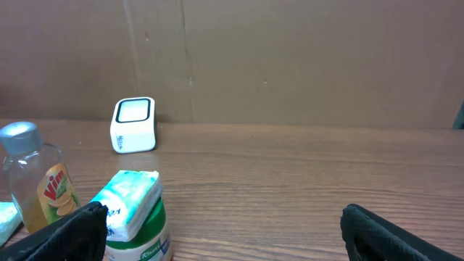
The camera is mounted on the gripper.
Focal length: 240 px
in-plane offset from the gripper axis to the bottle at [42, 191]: 20.6 centimeters left; 9.7 centimeters down
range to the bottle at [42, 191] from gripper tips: 26.2 centimeters
